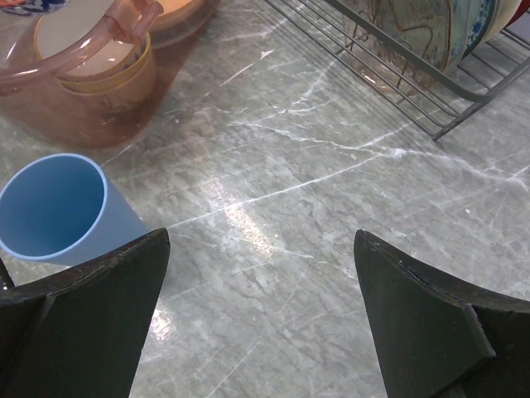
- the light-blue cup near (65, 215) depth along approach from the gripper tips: 9.8 centimetres
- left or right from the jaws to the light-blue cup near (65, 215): Left
